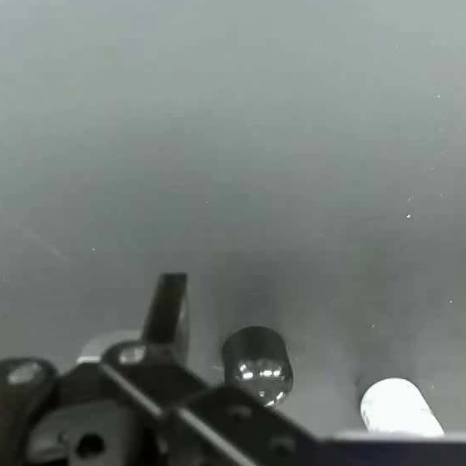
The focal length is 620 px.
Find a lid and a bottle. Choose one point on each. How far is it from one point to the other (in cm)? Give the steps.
Lid: at (257, 366), depth ≈ 45.8 cm
Bottle: at (398, 406), depth ≈ 48.6 cm
Offset across the image ≈ 11.7 cm
Depth offset = 48.6 - 45.8 = 2.8 cm
Distance = sqrt(offset across the image^2 + depth offset^2) = sqrt(11.7^2 + 2.8^2) = 12.0 cm
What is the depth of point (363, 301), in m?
0.494
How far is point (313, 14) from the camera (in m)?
0.416
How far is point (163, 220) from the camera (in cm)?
45.5
